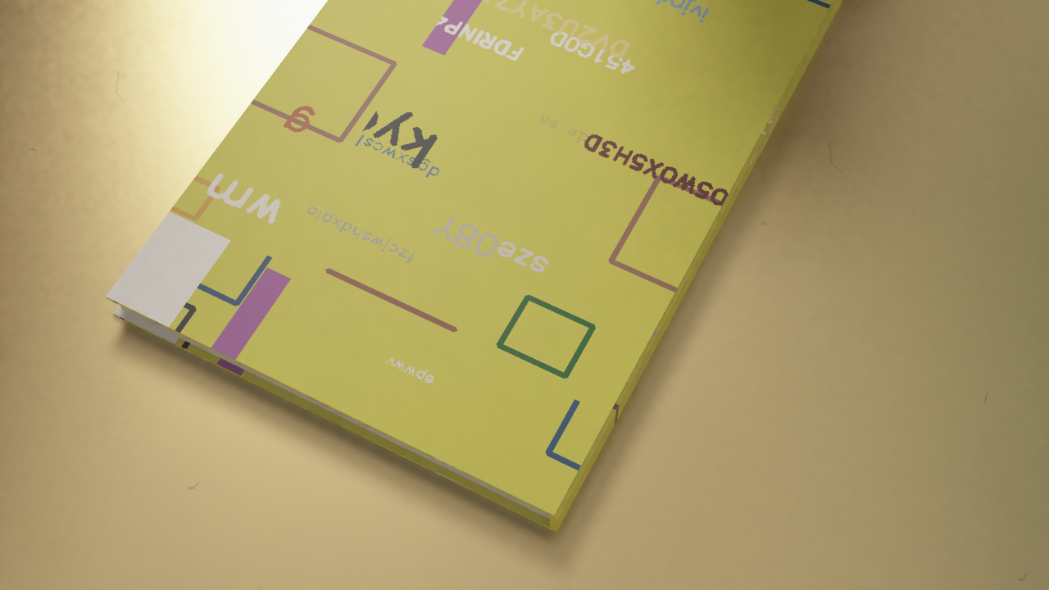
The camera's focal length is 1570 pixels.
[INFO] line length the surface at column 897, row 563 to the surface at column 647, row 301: 91 mm
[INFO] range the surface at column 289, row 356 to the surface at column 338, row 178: 55 mm
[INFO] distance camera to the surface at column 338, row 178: 428 mm
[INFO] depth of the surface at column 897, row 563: 386 mm
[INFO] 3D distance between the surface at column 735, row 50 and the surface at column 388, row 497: 164 mm
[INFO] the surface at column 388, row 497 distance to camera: 393 mm
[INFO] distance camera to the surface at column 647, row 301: 410 mm
